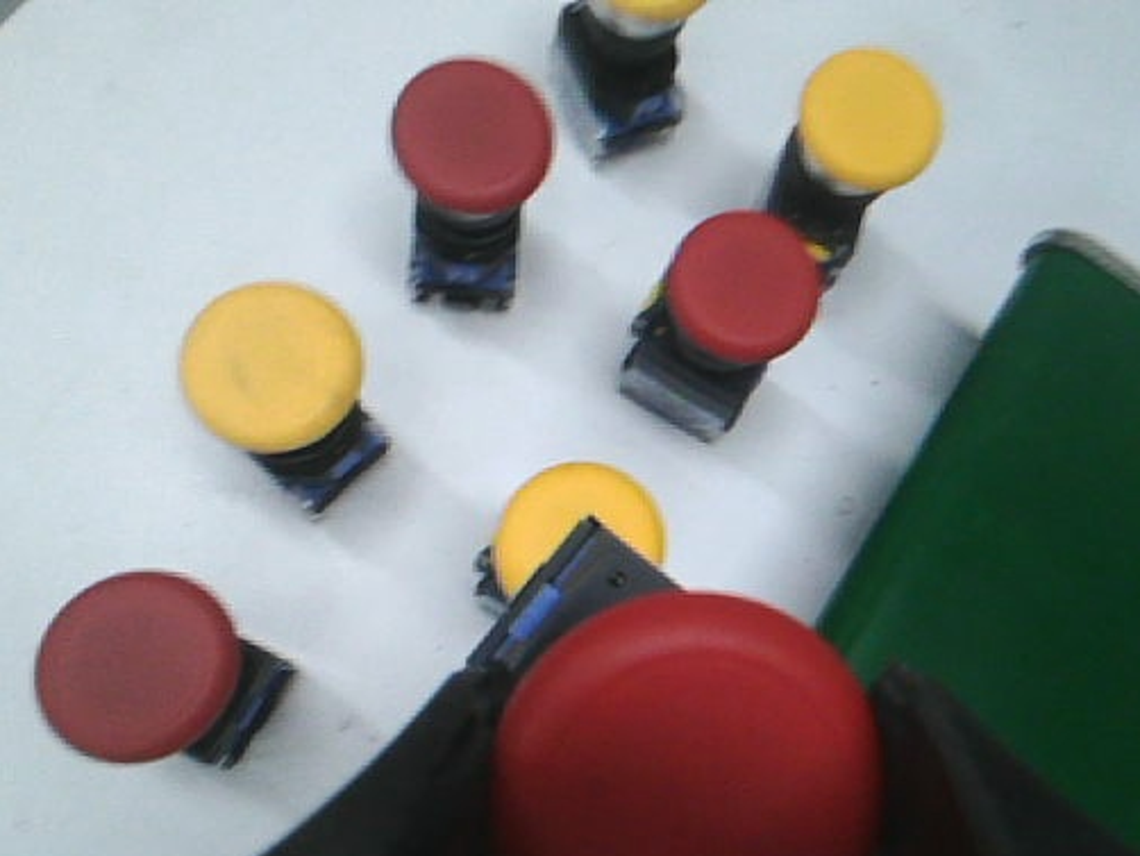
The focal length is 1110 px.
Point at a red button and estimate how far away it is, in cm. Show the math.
Location: (684, 804)
Edge pixels: (493, 795), (879, 795)
Apparent size = 879 − 493 = 386 px
True size ≈ 3.9 cm
Distance = focal length × true size ÷ apparent size = 1110 × 3.9 ÷ 386 = 11.2 cm
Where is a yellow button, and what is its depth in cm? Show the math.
Location: (271, 368)
Edge pixels: (272, 284), (272, 452)
Apparent size = 452 − 284 = 168 px
True size ≈ 3.8 cm
Distance = focal length × true size ÷ apparent size = 1110 × 3.8 ÷ 168 = 25.1 cm
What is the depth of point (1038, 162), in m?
0.386
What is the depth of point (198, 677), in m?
0.227
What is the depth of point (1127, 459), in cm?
28.6
